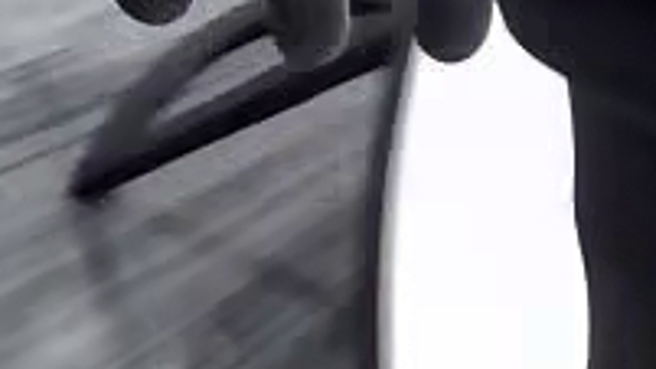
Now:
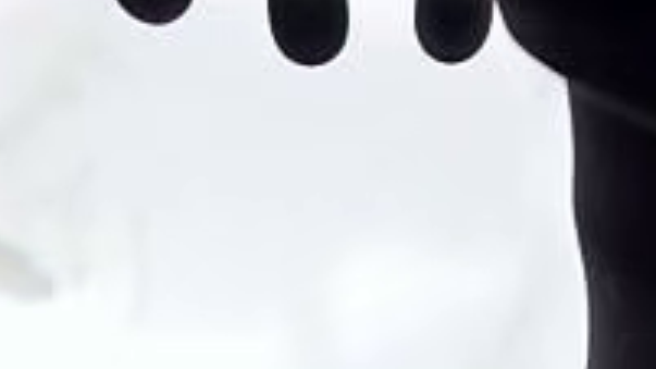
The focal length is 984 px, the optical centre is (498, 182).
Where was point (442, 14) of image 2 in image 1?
on the gripper
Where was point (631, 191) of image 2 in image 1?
on the gripper
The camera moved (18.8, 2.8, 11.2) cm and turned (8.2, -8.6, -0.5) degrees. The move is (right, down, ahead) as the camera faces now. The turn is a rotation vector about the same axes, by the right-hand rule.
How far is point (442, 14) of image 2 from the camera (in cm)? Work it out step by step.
Same point in image 1: it moves with the camera, so can't triangulate
Estimated depth ≈ 18.6 cm
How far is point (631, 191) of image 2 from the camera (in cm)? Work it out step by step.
Same point in image 1: it moves with the camera, so can't triangulate
Estimated depth ≈ 6.2 cm
